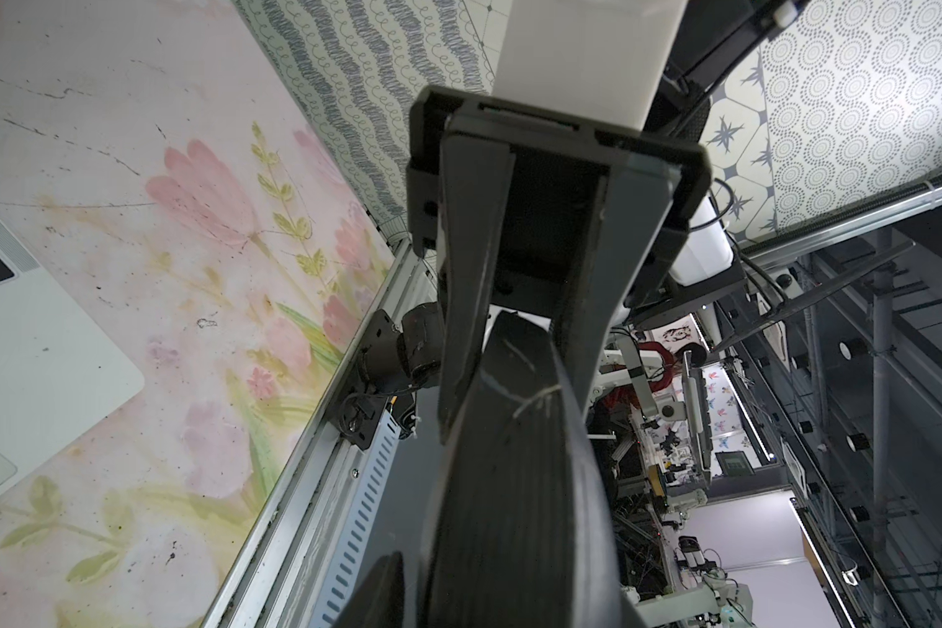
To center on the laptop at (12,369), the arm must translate left.
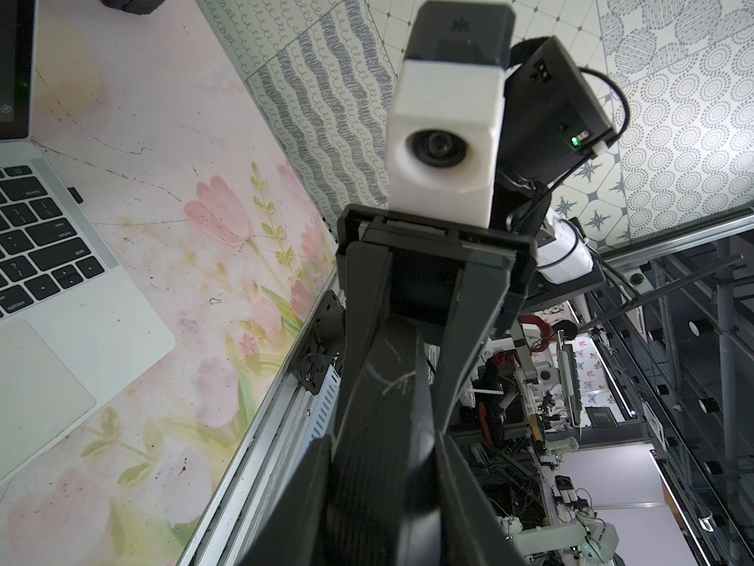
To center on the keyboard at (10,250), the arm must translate left.
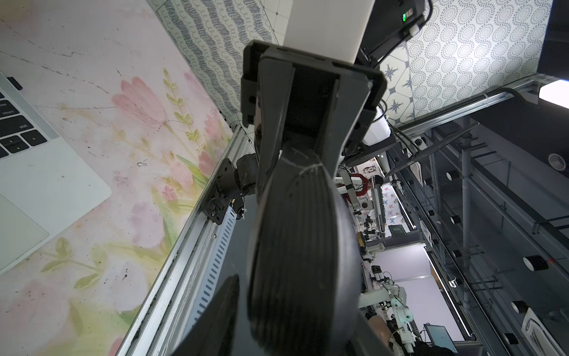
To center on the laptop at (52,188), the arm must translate left.
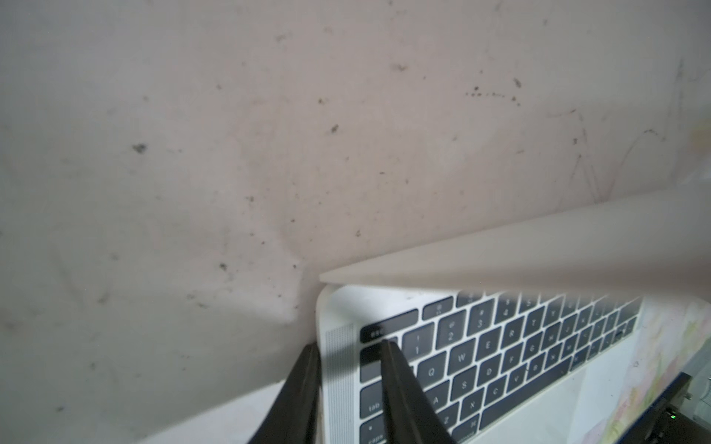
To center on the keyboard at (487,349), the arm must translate right.
